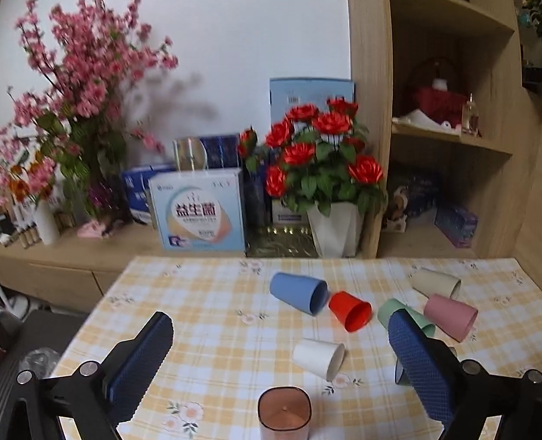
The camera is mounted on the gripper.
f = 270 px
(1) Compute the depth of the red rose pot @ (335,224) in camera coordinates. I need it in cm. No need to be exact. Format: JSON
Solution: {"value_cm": 66}
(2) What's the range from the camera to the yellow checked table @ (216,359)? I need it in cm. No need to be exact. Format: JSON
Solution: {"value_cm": 42}
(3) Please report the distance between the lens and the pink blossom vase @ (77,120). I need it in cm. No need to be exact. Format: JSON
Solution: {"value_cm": 73}
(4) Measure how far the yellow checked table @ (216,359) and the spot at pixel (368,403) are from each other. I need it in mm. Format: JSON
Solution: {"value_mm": 267}
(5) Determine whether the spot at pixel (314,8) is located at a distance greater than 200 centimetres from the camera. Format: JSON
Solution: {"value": false}
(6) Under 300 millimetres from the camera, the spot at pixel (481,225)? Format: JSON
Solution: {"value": false}
